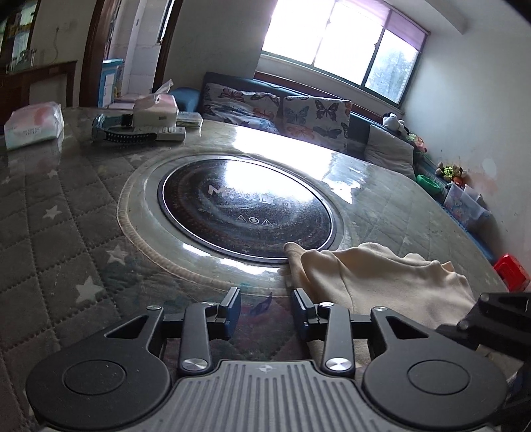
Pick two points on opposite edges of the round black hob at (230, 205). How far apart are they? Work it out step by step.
Physical size ≈ 23.3 cm
Endpoints: (158, 188), (335, 230)
Size in pixels = √((335 - 158)² + (230 - 188)²) = 182 px
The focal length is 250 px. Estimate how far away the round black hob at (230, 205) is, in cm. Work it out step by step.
Depth = focal length × physical size / size in pixels = 250 × 23.3 / 182 = 32.0 cm
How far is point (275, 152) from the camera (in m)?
0.49
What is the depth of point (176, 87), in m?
1.74
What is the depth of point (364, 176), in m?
0.56
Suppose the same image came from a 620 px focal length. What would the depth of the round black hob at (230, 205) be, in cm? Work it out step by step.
Depth = focal length × physical size / size in pixels = 620 × 23.3 / 182 = 79.4 cm
